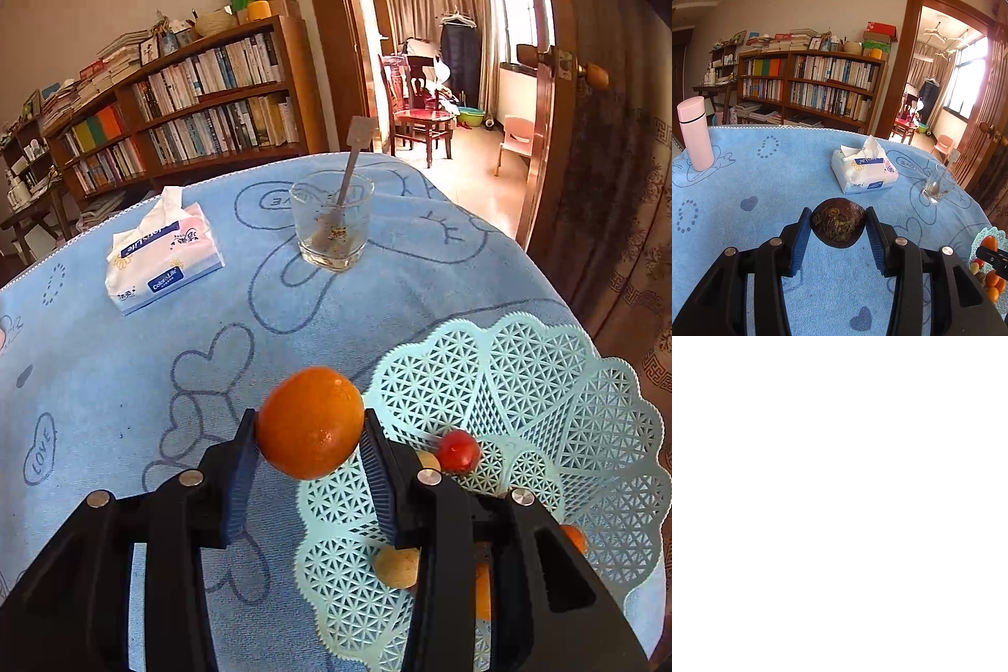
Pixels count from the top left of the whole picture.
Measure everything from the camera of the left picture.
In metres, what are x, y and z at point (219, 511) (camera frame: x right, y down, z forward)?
(-0.027, 0.043, 0.065)

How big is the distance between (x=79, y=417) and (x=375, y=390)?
0.877 feet

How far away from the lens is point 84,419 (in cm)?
21.7

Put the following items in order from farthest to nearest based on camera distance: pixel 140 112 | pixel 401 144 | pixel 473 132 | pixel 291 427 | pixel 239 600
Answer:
pixel 473 132, pixel 401 144, pixel 140 112, pixel 239 600, pixel 291 427

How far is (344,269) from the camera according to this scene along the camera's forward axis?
28.8 cm

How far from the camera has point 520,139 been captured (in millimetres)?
1922

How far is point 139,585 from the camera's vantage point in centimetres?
13.5

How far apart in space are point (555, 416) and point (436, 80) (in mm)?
2979

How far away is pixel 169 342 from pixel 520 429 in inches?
11.30

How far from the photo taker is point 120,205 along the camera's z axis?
149.2 centimetres

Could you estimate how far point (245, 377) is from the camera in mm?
231

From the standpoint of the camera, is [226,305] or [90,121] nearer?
[226,305]

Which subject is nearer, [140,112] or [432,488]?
[432,488]

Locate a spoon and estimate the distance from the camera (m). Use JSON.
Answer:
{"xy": [334, 223], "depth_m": 0.251}

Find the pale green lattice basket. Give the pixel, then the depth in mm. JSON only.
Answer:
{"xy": [543, 393], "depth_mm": 168}

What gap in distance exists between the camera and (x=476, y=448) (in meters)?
0.16

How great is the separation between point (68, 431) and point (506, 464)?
36.0cm

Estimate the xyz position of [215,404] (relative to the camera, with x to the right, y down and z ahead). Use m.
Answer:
(-0.088, 0.051, 0.219)

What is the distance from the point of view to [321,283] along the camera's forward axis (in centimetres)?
27.9
